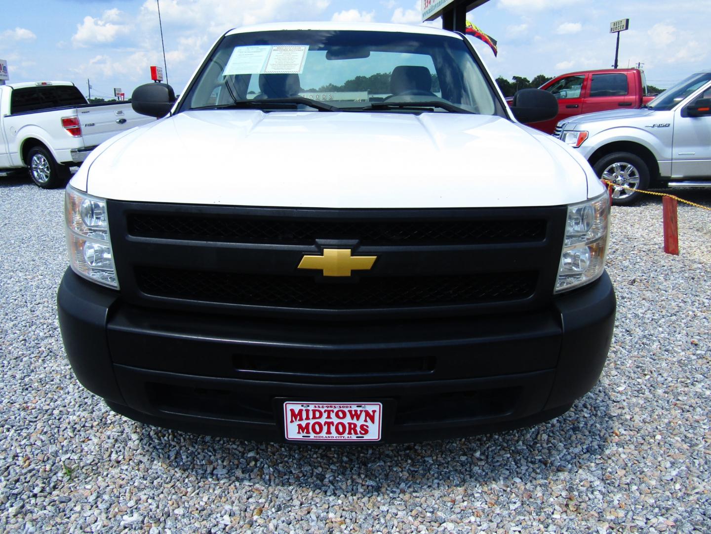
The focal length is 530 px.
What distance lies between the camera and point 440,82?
3057 millimetres

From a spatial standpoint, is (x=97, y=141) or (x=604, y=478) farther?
(x=97, y=141)

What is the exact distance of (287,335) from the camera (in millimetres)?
1748

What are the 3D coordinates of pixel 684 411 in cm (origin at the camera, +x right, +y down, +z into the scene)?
(166, 72, 267)

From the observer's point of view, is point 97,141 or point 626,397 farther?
point 97,141

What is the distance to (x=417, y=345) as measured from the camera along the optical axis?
5.68 feet

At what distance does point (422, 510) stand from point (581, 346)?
0.86 m

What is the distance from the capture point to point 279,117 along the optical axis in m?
2.45

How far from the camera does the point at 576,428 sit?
2.52 meters

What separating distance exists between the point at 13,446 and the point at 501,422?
211 cm

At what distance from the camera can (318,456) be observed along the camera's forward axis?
2316 mm

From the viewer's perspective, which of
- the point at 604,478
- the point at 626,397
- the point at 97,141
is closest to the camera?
the point at 604,478

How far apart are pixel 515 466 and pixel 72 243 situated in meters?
1.97

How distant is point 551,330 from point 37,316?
365 cm

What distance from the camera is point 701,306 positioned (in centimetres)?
405

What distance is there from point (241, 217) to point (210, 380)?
0.56 metres

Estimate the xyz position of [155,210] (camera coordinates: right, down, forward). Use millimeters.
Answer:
(-652, -184, 1732)

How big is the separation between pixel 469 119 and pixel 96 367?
1.91 meters

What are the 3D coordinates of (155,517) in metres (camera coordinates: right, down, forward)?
(-0.74, 0.93, 1.96)

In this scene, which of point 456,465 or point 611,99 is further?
point 611,99

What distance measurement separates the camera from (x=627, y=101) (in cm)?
1125

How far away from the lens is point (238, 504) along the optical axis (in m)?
2.04

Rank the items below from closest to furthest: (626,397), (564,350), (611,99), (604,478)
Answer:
(564,350) → (604,478) → (626,397) → (611,99)
